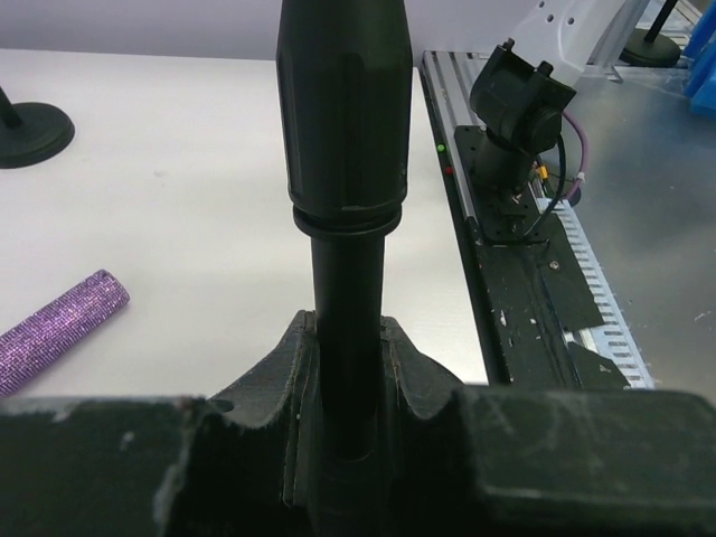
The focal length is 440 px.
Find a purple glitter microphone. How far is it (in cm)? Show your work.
Pixel: (30, 347)
Edge pixels: (38, 311), (67, 349)
Apparent span = √((67 − 38)² + (349 − 311)²) = 48 px
Real span ≈ 3.8 cm
Distance from the camera = focal length × real span ÷ apparent span = 440 × 3.8 ÷ 48 = 34.8 cm
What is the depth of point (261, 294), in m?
0.41
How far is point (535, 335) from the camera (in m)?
0.40
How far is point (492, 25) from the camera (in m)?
0.68
